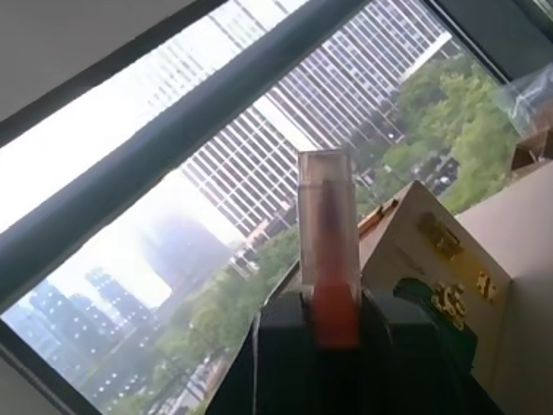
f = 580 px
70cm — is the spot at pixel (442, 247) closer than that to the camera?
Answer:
Yep.
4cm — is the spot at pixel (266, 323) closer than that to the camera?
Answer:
Nope.
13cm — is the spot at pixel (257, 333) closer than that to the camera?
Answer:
Yep.
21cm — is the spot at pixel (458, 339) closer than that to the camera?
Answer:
Nope.
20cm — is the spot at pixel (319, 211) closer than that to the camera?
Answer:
Yep.
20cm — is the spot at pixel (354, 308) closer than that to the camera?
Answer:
Yep.
